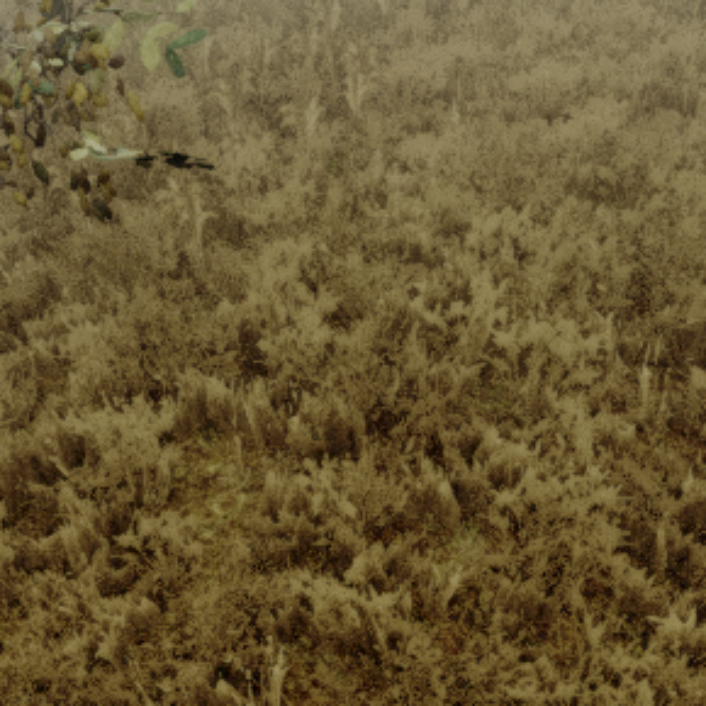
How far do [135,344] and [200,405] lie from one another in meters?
0.62

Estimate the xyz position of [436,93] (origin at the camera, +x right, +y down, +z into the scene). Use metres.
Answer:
(0.75, -2.52, 8.27)

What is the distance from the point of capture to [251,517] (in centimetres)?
377

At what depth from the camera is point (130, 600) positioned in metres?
3.37

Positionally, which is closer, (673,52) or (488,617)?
(488,617)

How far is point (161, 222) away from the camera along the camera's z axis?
19.3 feet

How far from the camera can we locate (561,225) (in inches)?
227

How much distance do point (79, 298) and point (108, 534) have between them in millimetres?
2219

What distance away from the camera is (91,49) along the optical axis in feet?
11.6

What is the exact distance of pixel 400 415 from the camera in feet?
14.3

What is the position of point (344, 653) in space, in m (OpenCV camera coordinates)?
(-0.05, 1.39, 3.50)

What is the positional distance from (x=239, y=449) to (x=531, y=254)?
7.94 feet

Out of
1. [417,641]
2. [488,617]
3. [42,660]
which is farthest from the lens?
[488,617]

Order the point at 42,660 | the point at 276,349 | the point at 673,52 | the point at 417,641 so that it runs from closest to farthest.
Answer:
1. the point at 417,641
2. the point at 42,660
3. the point at 276,349
4. the point at 673,52

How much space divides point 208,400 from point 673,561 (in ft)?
8.37

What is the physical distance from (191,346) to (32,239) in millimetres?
2587

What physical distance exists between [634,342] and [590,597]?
1763 mm

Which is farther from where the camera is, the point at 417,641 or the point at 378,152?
the point at 378,152

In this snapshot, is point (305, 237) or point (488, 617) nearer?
point (488, 617)

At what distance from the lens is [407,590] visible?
3.53 meters

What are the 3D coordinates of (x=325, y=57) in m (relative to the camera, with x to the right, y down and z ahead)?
(-0.37, -3.02, 8.48)

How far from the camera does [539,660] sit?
3291mm

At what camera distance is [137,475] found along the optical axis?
3885 millimetres
